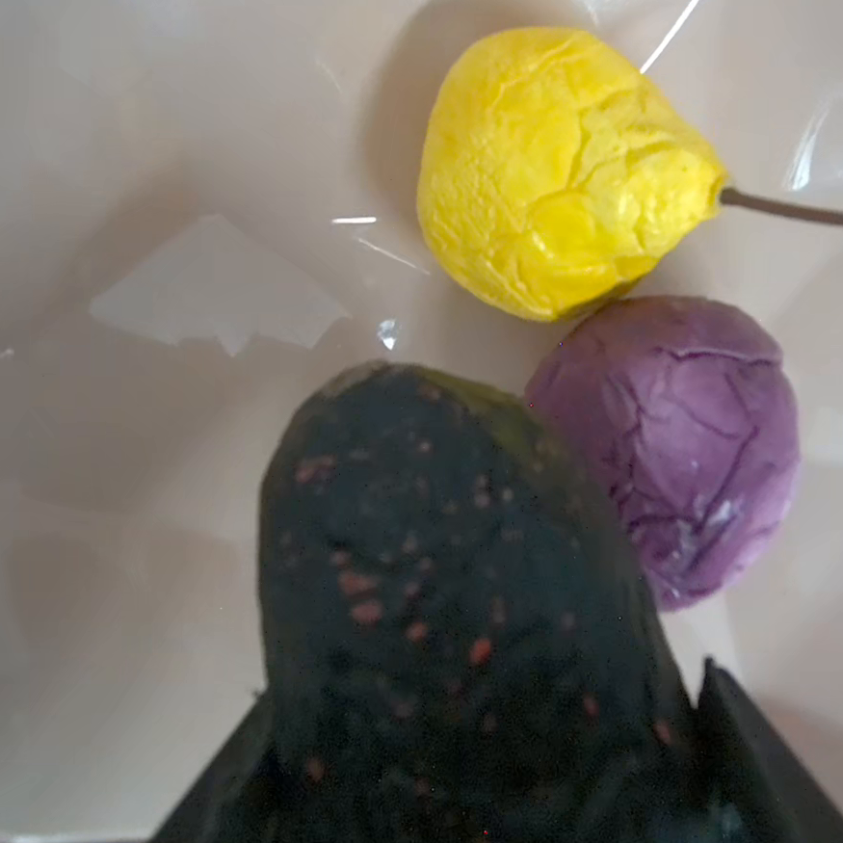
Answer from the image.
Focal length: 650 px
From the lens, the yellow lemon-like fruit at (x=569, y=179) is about 4.5 inches away.
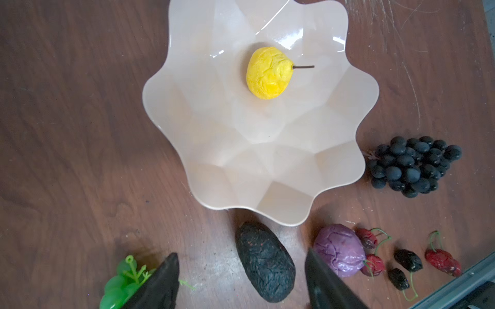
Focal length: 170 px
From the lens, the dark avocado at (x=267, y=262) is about 7.4 inches away.
